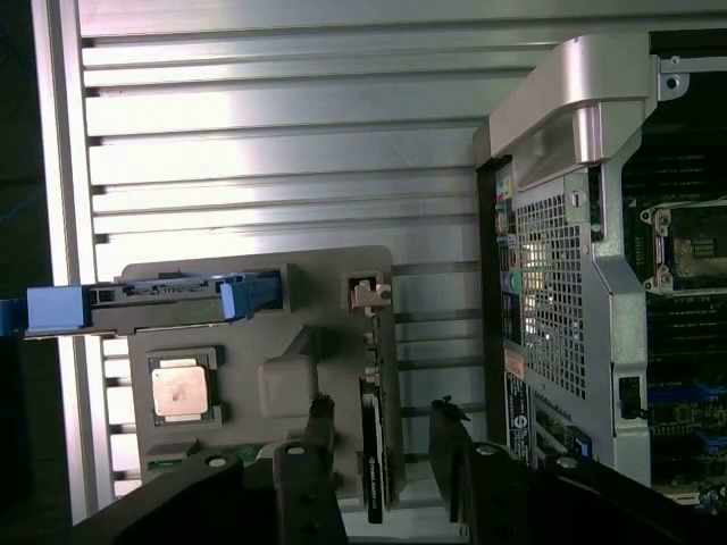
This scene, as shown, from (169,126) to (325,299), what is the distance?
19.2 cm

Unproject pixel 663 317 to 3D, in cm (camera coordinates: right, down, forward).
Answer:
(24.2, 3.2, 35.6)

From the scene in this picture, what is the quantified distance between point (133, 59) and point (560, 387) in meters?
0.41

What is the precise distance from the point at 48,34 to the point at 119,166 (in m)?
0.12

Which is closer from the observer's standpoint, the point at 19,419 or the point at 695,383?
the point at 695,383

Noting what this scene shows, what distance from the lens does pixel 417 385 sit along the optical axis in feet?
1.23

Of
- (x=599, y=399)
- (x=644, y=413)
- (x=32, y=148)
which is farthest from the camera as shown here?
(x=32, y=148)

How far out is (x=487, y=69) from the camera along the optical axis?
367mm

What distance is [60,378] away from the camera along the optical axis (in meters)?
0.37

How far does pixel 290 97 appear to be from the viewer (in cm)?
36.7

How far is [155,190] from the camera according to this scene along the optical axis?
14.50 inches

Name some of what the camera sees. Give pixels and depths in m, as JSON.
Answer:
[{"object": "gpu", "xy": [374, 455], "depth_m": 0.295}]

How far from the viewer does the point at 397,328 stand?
375mm

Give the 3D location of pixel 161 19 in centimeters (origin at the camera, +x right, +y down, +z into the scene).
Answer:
(-16.5, -21.2, 36.4)

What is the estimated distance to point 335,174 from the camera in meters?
0.37

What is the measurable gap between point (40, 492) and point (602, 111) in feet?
5.09

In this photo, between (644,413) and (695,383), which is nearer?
(644,413)

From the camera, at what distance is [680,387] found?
14.06 inches
